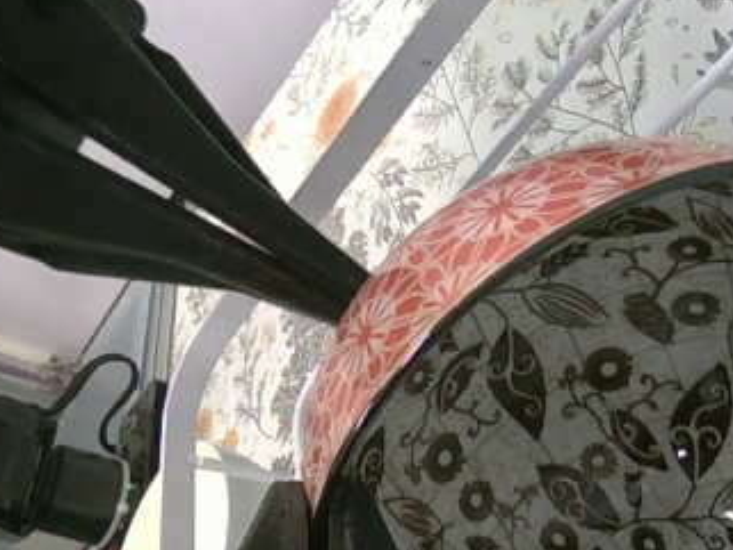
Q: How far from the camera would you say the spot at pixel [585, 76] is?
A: Close to 356 mm.
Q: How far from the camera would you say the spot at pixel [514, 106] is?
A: Close to 391 mm.
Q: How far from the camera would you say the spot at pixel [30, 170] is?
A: Close to 144 mm.
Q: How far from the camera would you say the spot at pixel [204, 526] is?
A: Close to 331 mm.
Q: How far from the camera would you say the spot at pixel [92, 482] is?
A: Close to 587 mm.
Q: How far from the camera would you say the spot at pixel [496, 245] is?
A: Close to 120 mm.
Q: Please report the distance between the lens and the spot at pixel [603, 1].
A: Estimated at 367 mm.
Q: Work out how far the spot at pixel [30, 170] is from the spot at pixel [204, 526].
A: Estimated: 218 mm.
